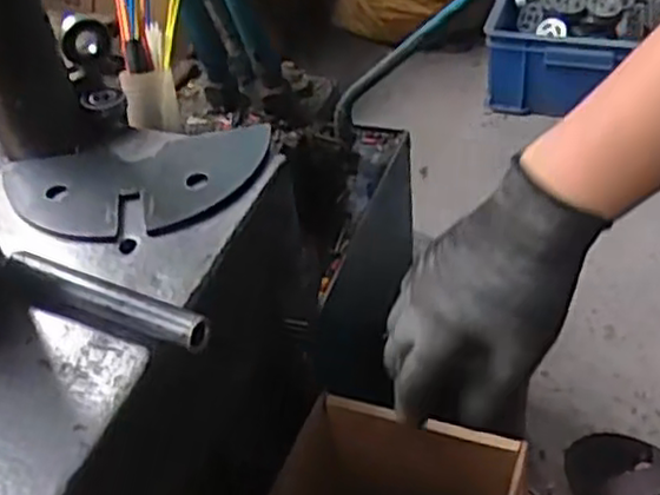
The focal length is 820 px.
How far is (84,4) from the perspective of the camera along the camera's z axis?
44.05 inches

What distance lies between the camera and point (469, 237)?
469mm

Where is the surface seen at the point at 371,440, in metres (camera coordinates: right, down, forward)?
(0.037, 0.170, 0.728)

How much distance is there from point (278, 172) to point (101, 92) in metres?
0.158

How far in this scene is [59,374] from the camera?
464 millimetres

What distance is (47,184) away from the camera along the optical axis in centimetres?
58.4

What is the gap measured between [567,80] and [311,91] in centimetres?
64.6

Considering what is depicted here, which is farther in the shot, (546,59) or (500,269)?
(546,59)

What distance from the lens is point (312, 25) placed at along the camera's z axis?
5.597ft

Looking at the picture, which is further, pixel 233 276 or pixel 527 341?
pixel 233 276

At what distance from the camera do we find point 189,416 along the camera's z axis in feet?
2.400

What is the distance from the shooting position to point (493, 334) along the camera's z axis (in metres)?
0.448

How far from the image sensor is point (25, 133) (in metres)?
0.599

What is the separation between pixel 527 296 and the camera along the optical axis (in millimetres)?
444

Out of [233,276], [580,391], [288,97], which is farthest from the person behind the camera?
[580,391]

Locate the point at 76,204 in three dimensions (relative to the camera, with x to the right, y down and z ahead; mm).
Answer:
(-174, -29, 564)

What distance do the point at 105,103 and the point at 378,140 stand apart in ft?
1.181

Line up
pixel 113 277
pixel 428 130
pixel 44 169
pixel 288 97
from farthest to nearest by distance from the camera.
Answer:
pixel 428 130
pixel 288 97
pixel 44 169
pixel 113 277

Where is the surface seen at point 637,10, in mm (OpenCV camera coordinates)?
(498, -385, 1338)

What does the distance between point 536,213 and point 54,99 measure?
361mm

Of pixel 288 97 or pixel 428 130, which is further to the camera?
pixel 428 130

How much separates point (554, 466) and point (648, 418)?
5.03 inches

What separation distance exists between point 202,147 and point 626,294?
699mm
